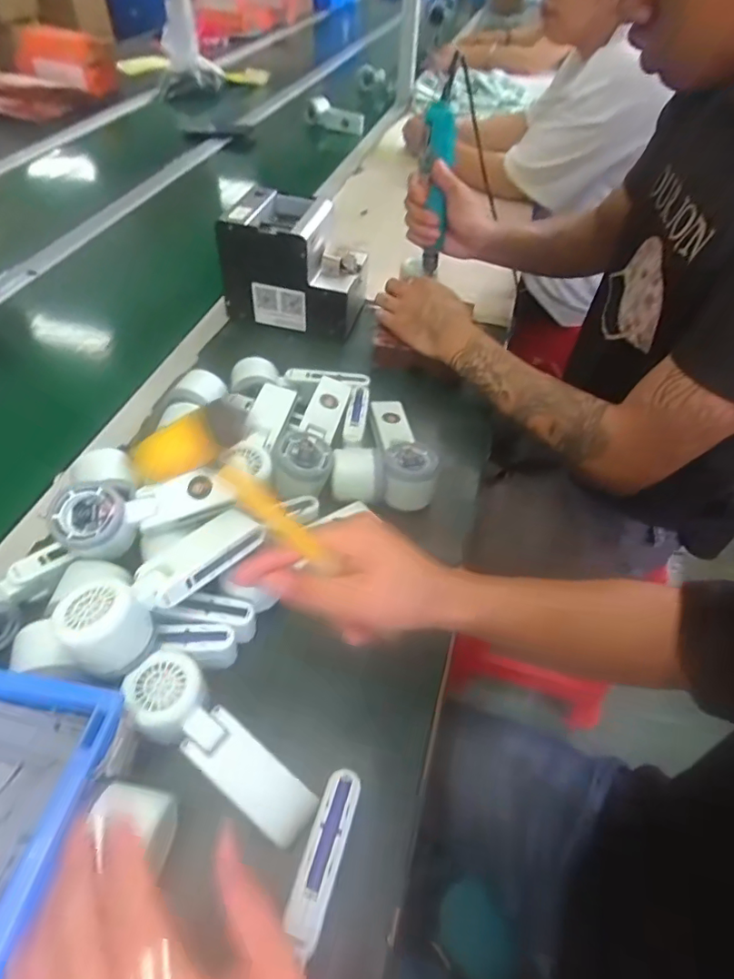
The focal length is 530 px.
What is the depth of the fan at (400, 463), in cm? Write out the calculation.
Opposite edges: (397, 401), (414, 512)
Actual size ≈ 12.8 cm
Size in pixels = √((414 − 397)² + (512 − 401)²) = 112 px
Distance from the camera = focal length × actual size ÷ size in pixels = 530 × 12.8 ÷ 112 = 60.6 cm
